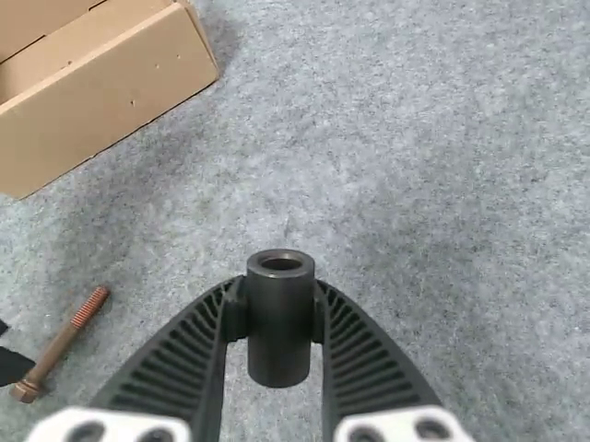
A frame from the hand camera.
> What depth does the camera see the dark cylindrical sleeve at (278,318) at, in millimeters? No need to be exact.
about 120 millimeters
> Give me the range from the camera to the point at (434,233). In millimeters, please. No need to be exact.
about 242 millimeters
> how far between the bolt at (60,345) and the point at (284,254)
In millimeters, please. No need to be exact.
about 189 millimeters
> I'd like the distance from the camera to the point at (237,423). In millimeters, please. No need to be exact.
about 219 millimeters
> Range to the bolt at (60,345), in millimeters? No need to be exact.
about 248 millimeters
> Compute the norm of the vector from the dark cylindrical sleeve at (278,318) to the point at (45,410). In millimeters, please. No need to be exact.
about 206 millimeters
